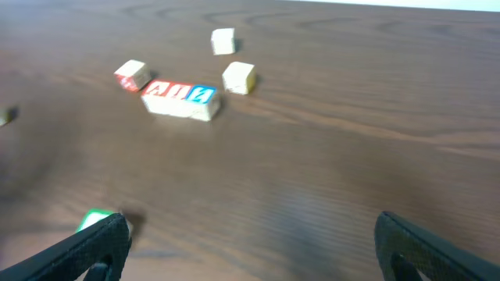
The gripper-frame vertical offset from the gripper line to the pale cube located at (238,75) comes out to 0.010 meters up.
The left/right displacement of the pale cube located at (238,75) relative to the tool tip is 0.014 meters to the left.
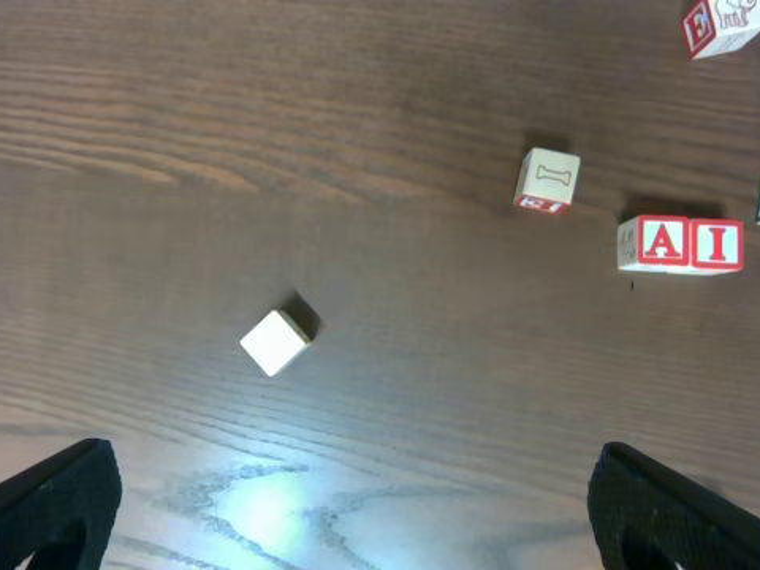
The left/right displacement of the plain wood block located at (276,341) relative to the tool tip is 0.045 meters to the left.
